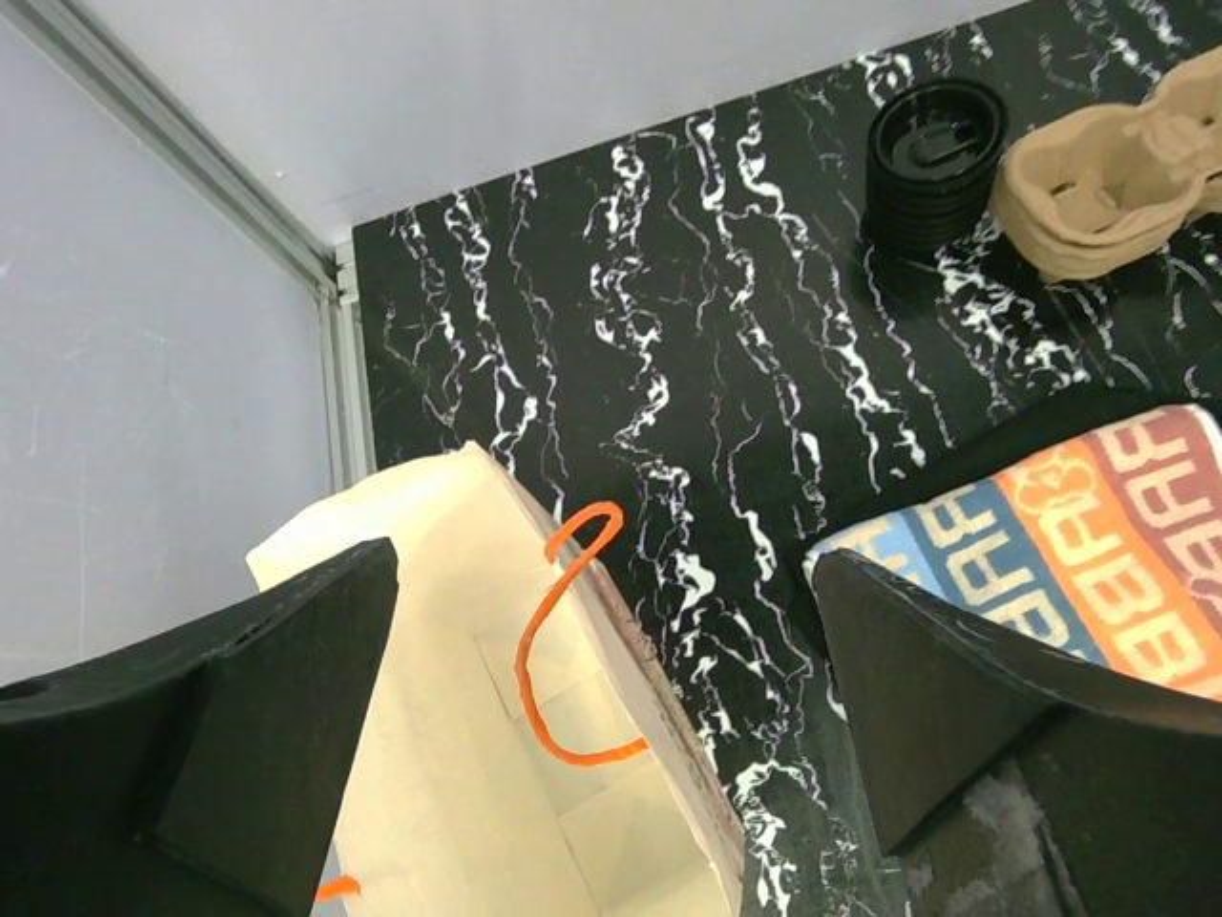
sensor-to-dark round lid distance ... 52.7 cm
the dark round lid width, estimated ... 8.8 cm
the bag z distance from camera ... 38.6 cm
